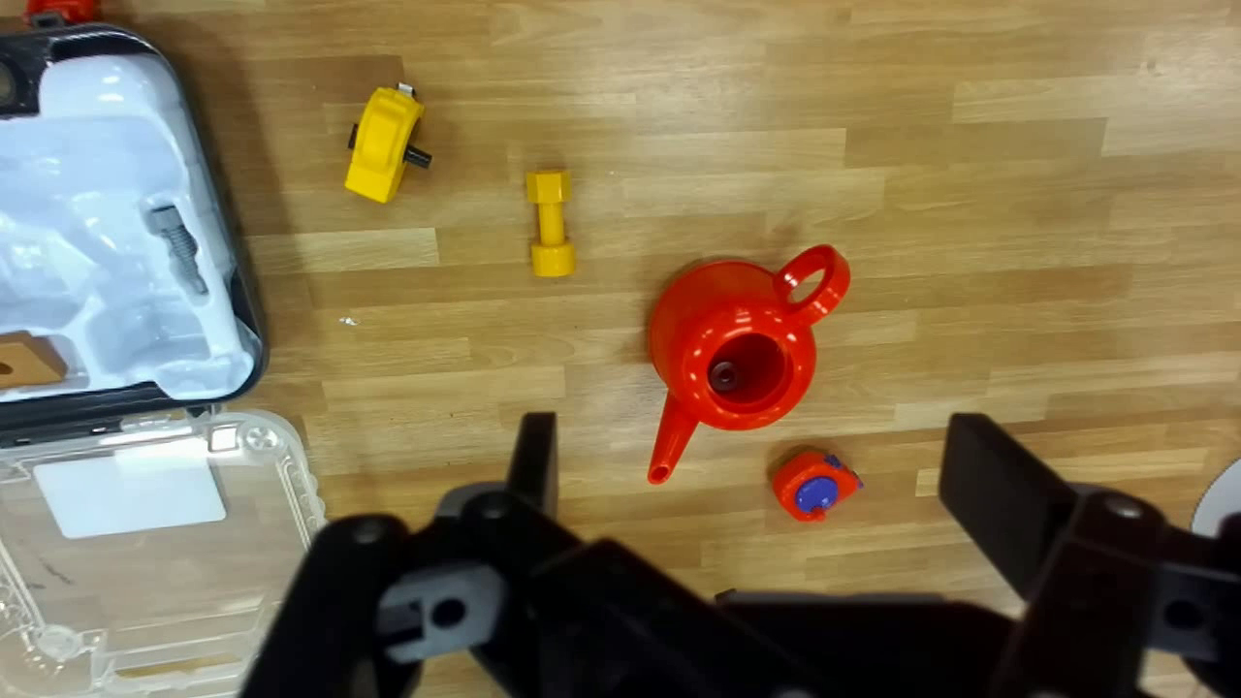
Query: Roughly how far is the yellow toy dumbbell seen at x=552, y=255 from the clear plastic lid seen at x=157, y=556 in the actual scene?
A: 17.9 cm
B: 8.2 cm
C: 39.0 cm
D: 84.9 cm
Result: C
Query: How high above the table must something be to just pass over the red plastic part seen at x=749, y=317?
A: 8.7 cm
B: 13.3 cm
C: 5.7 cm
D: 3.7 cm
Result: A
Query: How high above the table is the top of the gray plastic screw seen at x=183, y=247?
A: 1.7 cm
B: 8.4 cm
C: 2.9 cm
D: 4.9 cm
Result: D
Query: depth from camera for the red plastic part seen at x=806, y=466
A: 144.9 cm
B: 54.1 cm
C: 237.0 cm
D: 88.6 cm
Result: B
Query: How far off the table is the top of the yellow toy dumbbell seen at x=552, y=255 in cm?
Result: 2.5 cm
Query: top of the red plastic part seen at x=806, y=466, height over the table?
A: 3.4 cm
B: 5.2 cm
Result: A
